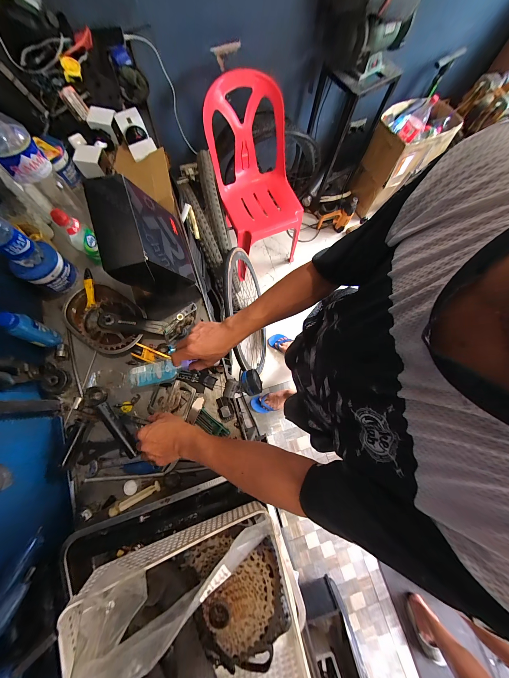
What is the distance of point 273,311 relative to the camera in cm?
46.9

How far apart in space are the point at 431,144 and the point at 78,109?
165.3cm

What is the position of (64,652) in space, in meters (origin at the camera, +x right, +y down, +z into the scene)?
(-0.260, 0.430, 0.317)

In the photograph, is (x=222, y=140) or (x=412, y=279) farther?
(x=222, y=140)

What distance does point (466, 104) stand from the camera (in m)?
1.30

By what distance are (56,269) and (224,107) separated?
41.95 inches

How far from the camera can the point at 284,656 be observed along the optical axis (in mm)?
387

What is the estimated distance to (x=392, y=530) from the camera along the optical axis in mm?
227

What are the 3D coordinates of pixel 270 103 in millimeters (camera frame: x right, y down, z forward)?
(81, -1153, 1131)

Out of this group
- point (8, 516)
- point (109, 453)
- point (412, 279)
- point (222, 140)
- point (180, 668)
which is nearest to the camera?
point (412, 279)

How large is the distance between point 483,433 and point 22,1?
1.46m

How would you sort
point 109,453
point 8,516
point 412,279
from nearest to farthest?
1. point 412,279
2. point 8,516
3. point 109,453

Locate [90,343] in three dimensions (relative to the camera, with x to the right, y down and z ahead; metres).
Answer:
(-0.413, 0.010, 0.580)

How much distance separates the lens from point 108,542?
1.443ft

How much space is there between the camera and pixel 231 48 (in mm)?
1048

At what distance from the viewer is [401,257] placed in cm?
25.1

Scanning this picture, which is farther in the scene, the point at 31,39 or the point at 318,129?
the point at 318,129

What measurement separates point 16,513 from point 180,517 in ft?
0.93

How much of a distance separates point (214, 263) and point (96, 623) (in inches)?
36.91

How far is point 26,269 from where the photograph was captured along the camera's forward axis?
546mm

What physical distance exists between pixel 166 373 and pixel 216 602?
0.41 m

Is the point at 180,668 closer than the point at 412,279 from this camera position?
No

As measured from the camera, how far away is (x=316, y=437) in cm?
59.8
